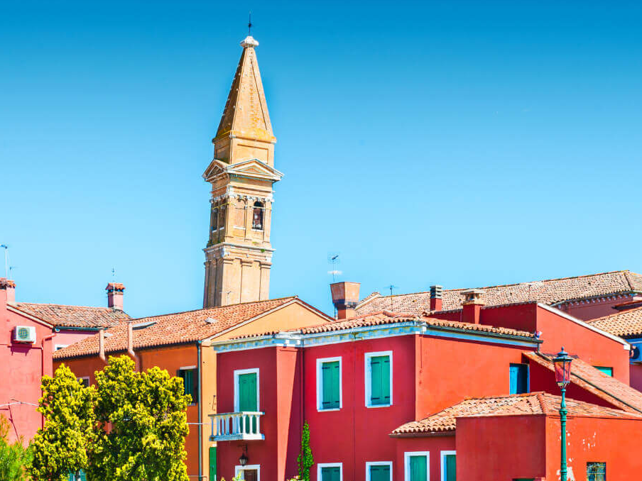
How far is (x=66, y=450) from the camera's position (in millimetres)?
35571

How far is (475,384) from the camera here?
38.4 m

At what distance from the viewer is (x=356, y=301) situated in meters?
47.5

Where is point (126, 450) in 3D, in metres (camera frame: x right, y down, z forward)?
(-5.37, 5.80, 35.74)

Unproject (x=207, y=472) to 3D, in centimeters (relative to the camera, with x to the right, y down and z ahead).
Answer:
(-380, 777, 4323)

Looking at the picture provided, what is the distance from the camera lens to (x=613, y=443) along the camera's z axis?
32.9 meters

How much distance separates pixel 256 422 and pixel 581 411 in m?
11.3

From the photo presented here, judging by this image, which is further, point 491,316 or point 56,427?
point 491,316

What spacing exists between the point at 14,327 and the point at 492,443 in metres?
22.2

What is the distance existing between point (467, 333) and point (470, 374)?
124cm

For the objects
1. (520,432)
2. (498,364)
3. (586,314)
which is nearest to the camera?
(520,432)

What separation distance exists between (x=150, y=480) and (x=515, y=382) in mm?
11525

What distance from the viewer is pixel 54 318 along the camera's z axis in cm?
5496

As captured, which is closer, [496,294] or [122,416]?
[122,416]

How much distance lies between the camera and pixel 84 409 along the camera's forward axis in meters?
36.2

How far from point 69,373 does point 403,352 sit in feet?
31.1

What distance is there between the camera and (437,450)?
35.0m

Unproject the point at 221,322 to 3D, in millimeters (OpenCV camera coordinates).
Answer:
(-3629, 3009, 47523)

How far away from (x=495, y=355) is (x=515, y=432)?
282 inches

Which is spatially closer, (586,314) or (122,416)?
(122,416)

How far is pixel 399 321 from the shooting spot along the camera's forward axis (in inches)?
1471

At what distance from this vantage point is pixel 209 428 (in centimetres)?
4341

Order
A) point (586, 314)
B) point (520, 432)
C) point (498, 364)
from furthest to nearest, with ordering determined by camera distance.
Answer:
point (586, 314) → point (498, 364) → point (520, 432)
